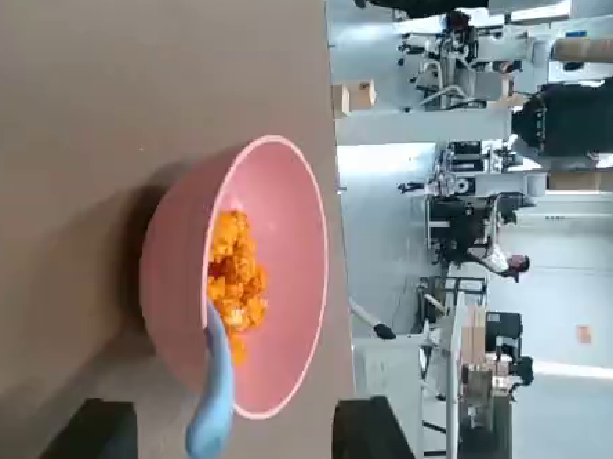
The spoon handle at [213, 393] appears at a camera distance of 6.2 inches.
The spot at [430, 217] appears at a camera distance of 269.6 inches.
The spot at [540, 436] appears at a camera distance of 209.0 inches.
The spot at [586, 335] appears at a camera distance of 251.8 inches.
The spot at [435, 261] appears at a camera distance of 275.6 inches.
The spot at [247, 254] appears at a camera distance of 11.7 inches.
